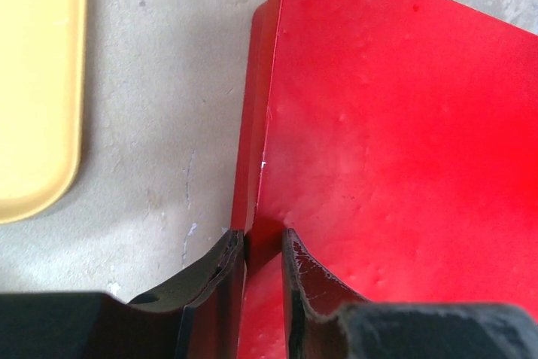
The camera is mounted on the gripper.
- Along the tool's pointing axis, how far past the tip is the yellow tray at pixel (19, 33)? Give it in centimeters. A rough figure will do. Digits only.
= 6
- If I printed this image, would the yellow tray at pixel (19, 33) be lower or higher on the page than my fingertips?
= higher
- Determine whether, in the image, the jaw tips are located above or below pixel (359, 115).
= below
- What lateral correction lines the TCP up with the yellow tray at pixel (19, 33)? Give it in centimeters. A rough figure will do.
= left by 11
